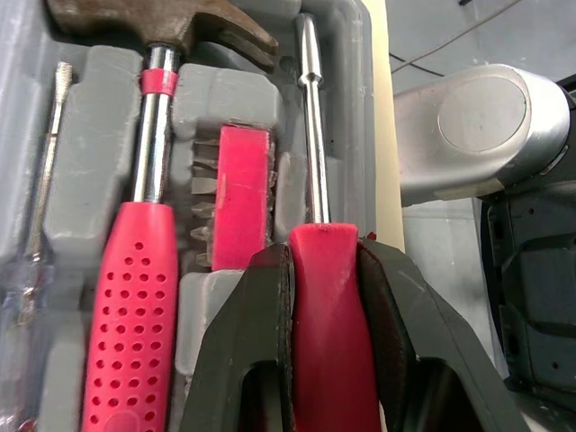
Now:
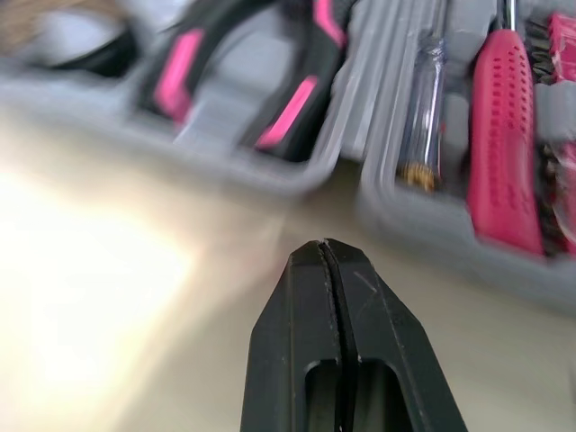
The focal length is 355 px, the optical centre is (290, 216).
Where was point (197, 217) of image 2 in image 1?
out of view
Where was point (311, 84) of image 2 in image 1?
out of view
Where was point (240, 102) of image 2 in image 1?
out of view
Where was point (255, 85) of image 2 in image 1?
out of view
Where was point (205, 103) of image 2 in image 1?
out of view
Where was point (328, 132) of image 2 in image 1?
out of view
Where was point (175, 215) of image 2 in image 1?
out of view
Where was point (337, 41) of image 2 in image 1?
out of view
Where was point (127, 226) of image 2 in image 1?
out of view
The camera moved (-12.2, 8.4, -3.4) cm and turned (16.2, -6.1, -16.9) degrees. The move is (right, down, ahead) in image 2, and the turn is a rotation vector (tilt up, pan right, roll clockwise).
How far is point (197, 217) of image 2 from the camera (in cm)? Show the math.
Same point in image 1: out of view, so can't triangulate
Depth by eye ≈ 9.7 cm
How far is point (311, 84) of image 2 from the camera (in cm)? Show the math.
Same point in image 1: out of view, so can't triangulate
Depth by eye ≈ 10.3 cm
